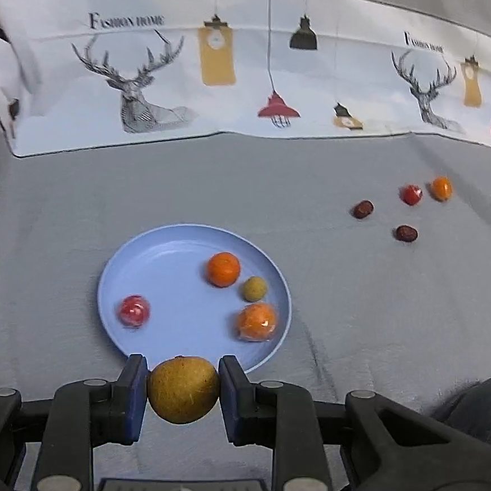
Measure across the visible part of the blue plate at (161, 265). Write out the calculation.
Real size ≈ 20.3 cm
Opposite edges: (97, 293), (290, 301)
Size in the image = √((290 - 97)² + (301 - 293)²) = 193 px
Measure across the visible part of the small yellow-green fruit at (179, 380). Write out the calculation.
Real size ≈ 2.2 cm
Opposite edges: (171, 359), (196, 419)
Size in the image = √((196 - 171)² + (419 - 359)²) = 65 px
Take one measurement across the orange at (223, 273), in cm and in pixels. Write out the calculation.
Real size ≈ 3.8 cm
Opposite edges: (223, 252), (223, 287)
Size in the image = 287 - 252 = 35 px
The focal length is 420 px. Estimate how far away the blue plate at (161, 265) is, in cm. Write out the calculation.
Distance = focal length · real size / size in the image = 420 · 20.3 / 193 = 44.2 cm
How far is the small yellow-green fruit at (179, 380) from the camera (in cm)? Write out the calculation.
Distance = focal length · real size / size in the image = 420 · 2.2 / 65 = 14.2 cm
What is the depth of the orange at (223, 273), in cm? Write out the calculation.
Distance = focal length · real size / size in the image = 420 · 3.8 / 35 = 45.6 cm
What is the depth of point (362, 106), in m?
0.73
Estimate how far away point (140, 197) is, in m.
0.55
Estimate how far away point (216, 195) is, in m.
0.56
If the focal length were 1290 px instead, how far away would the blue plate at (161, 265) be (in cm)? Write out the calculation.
Distance = focal length · real size / size in the image = 1290 · 20.3 / 193 = 135.7 cm
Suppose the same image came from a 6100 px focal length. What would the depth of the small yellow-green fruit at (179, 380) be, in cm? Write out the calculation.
Distance = focal length · real size / size in the image = 6100 · 2.2 / 65 = 206.5 cm
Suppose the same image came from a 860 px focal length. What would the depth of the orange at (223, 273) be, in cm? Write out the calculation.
Distance = focal length · real size / size in the image = 860 · 3.8 / 35 = 93.4 cm
